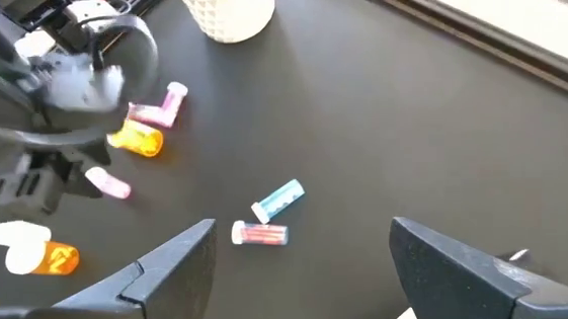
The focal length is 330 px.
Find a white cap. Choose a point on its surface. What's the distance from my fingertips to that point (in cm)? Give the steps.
Where the fingertips would meet: at (312, 238), depth ≈ 10.9 cm
White cap: at (24, 256), depth ≈ 39.2 cm
Forward = object depth - fingertip depth = 39.2 - 10.9 = 28.3 cm
Right of the fingertips ≈ -31.7 cm
Down from the fingertips ≈ 7.1 cm
Distance = √(forward² + right² + down²) = √(28.3² + (-31.7)² + 7.1²) = 43.1 cm
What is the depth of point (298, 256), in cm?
38.7
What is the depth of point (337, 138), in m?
0.43
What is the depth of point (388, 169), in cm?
39.9
